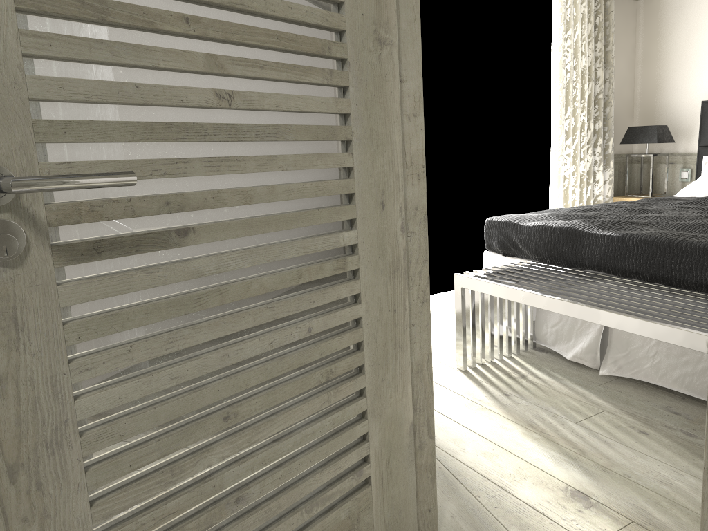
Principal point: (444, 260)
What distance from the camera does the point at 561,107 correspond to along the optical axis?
5.59 metres

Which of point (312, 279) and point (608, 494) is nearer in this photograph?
point (312, 279)

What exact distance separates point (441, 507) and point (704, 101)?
4927 mm

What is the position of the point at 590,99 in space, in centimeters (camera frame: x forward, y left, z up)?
(581, -140, 156)

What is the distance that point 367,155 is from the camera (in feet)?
5.16

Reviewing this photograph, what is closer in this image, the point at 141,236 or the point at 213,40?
the point at 141,236

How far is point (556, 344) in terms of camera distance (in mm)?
3649

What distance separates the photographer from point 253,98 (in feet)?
4.13

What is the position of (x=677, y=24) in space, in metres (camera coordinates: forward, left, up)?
(5.89, -2.28, 2.31)

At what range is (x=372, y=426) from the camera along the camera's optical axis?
168 centimetres

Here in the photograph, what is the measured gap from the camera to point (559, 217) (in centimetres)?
398

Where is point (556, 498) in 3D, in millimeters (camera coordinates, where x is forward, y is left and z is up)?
(2185, -403, -860)

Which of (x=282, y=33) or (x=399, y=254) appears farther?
(x=399, y=254)

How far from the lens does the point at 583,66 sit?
5.71 meters

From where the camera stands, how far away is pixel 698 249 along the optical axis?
288 centimetres

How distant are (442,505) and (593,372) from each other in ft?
4.94

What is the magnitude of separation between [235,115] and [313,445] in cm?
82

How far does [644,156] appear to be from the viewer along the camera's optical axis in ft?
20.9

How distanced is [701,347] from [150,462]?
1859mm

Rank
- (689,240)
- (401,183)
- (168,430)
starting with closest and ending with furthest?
(168,430) < (401,183) < (689,240)

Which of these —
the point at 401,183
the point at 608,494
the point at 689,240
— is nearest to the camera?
the point at 401,183

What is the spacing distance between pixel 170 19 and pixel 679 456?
7.67 ft

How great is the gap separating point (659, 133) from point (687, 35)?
1.00 metres
